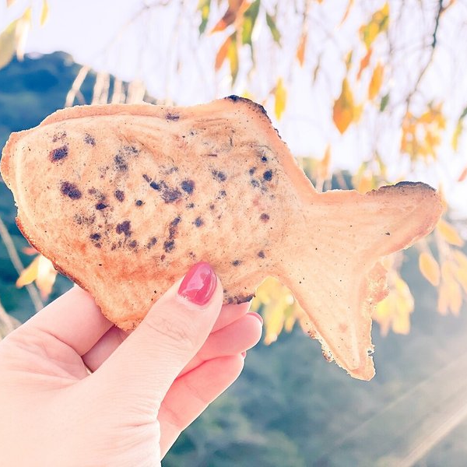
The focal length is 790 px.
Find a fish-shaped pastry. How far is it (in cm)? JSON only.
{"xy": [208, 214], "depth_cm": 26.4}
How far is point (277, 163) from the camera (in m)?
0.268
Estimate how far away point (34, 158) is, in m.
0.257
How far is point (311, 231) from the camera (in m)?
0.269
